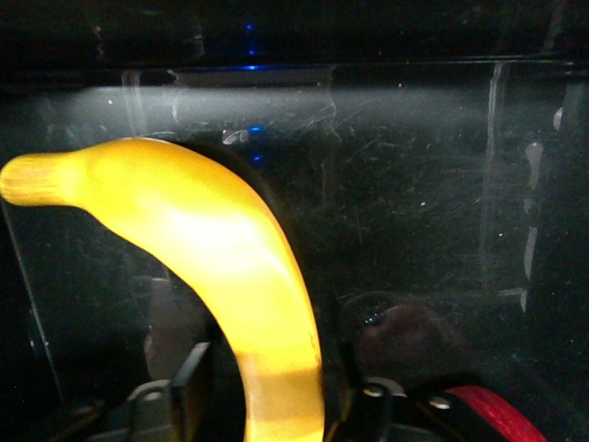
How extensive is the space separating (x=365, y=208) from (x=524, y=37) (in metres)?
0.087

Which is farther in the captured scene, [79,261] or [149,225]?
[79,261]

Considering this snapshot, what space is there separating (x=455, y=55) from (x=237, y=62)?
8.1cm

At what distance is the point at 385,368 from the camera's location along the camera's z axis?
0.179 metres

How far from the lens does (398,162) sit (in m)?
0.145

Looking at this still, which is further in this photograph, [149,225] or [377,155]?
[377,155]

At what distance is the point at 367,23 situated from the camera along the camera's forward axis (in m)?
0.128

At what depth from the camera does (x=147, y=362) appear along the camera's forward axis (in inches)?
6.57

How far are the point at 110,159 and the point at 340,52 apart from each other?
0.289 ft

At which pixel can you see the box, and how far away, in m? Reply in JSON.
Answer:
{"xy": [432, 203], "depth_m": 0.152}

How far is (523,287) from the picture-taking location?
0.170 m

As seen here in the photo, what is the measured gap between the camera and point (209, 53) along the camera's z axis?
12.7 cm

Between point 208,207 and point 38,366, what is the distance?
12.3 cm

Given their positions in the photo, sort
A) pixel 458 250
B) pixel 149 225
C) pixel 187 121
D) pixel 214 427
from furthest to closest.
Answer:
pixel 214 427
pixel 458 250
pixel 187 121
pixel 149 225

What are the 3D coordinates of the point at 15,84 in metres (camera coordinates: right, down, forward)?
(-0.100, -0.050, 0.126)

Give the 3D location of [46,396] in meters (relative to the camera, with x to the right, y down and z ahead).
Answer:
(-0.118, 0.080, 0.166)

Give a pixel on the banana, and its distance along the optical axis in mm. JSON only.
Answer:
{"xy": [220, 277], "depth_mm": 116}

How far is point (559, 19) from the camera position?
0.433 feet

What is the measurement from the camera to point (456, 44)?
13.2 centimetres
